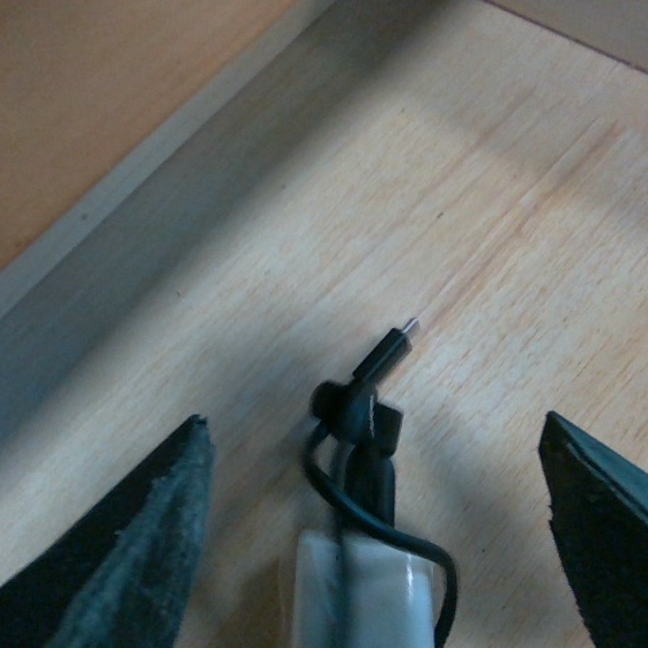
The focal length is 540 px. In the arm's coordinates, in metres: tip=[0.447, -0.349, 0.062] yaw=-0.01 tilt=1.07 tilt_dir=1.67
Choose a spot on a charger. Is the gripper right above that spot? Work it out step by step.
Charger: pixel (355, 593)
Where the gripper would land: (379, 513)
Gap right in the picture ≈ -0.006 m
Gap up in the picture ≈ -0.021 m
Picture right, in the arm's axes = (cos(yaw), sin(yaw)) = (cos(-0.01), sin(-0.01)) = (1.000, -0.010)
Picture up, in the arm's axes = (-sin(yaw), cos(yaw)) = (0.010, 1.000)
Move = gap right × picture right + gap up × picture up = -0.006 × (1.000, -0.010) + (-0.021) × (0.010, 1.000) = (-0.006, -0.021) m
New position = tip + move = (0.447, -0.349) + (-0.006, -0.021) = (0.441, -0.370) m
Distance to move = √((-0.006)² + (-0.021)²) = 0.022 m
Lined up (within 0.02 m)? 0.022 ≥ 0.02, so no
